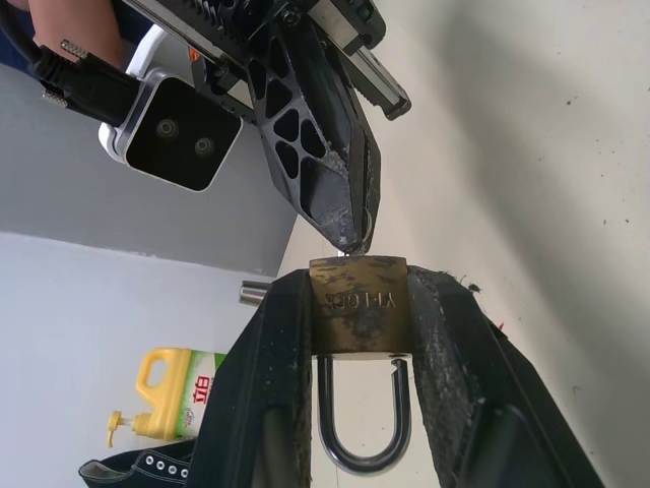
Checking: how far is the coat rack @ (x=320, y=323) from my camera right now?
I don't see a coat rack.
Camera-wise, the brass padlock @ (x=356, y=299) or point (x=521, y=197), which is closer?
It looks like the brass padlock @ (x=356, y=299) is nearer.
